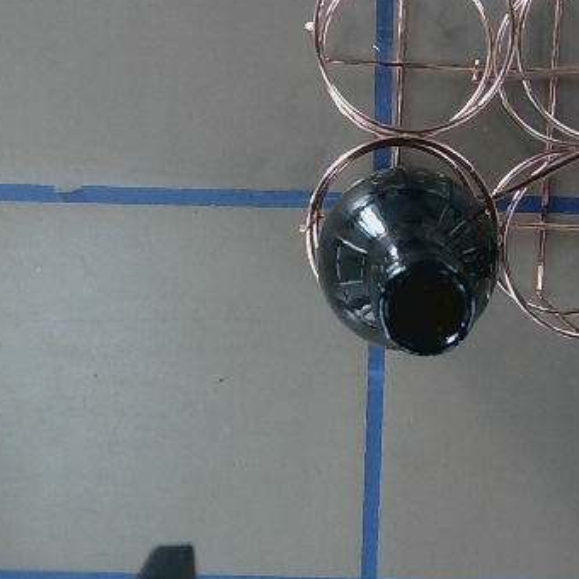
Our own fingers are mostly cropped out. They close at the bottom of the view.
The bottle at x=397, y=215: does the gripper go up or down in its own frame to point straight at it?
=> up
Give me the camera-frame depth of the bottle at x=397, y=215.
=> 29.0 centimetres
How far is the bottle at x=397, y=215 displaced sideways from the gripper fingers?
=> 0.4 centimetres left
